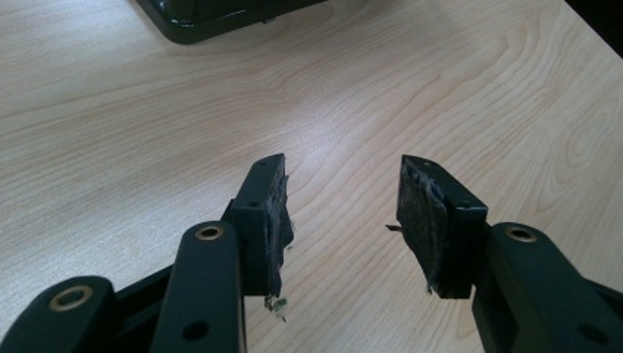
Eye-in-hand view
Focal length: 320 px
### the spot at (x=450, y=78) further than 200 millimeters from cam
Yes

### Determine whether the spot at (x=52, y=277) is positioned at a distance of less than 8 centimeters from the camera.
No

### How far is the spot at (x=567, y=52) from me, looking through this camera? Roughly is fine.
It's 37 centimeters away.

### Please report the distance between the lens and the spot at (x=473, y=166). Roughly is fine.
Maybe 23 centimeters.

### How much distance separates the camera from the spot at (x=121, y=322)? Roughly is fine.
I'd estimate 6 centimeters.

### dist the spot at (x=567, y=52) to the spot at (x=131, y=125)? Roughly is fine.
I get 46 centimeters.

